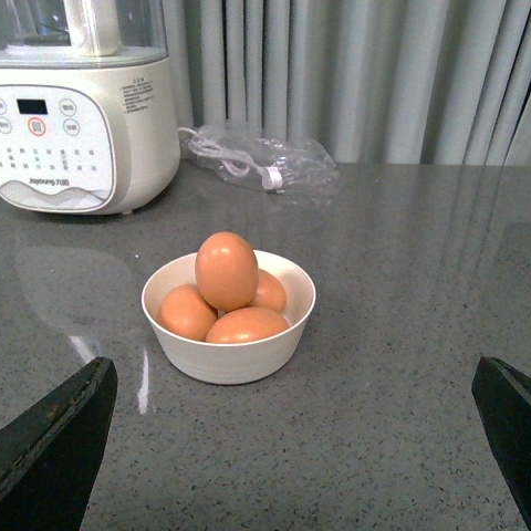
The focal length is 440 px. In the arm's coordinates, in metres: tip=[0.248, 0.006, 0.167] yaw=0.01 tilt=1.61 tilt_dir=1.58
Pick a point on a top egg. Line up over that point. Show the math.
Top egg: pixel (226, 271)
Where the gripper would land: below the image
Error right in the image ~ -0.024 m
Error up in the image ~ 0.167 m
Image right, in the arm's axes = (cos(yaw), sin(yaw)) = (cos(0.01), sin(0.01)) = (1.000, 0.010)
Image up, in the arm's axes = (-sin(yaw), cos(yaw)) = (-0.010, 1.000)
Move = error right * image right + error up * image up = -0.024 * (1.000, 0.010) + 0.167 * (-0.010, 1.000) = (-0.026, 0.167) m
New position = tip + move = (0.248, 0.006) + (-0.026, 0.167) = (0.222, 0.173) m
Length of the move = sqrt((-0.026)**2 + 0.167**2) = 0.169 m
Lined up to begin with (within 0.02 m)? 0.169 >= 0.02, so no
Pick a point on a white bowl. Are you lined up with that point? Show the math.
White bowl: pixel (229, 358)
Where the gripper would land: below the image
Error right in the image ~ -0.023 m
Error up in the image ~ 0.129 m
Image right, in the arm's axes = (cos(yaw), sin(yaw)) = (cos(0.01), sin(0.01)) = (1.000, 0.010)
Image up, in the arm's axes = (-sin(yaw), cos(yaw)) = (-0.010, 1.000)
Move = error right * image right + error up * image up = -0.023 * (1.000, 0.010) + 0.129 * (-0.010, 1.000) = (-0.024, 0.129) m
New position = tip + move = (0.248, 0.006) + (-0.024, 0.129) = (0.224, 0.135) m
Length of the move = sqrt((-0.024)**2 + 0.129**2) = 0.131 m
Lined up (within 0.02 m)? 0.131 >= 0.02, so no
